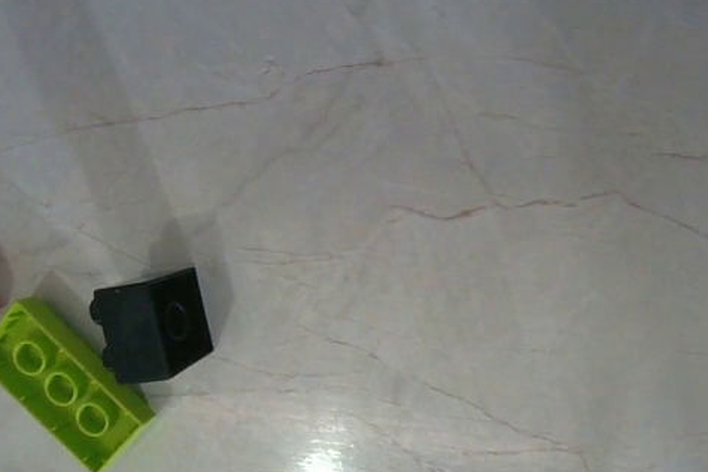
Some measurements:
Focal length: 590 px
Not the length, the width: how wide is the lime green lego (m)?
0.034 metres
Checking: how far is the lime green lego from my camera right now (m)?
0.216 metres
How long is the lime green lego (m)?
0.063 metres
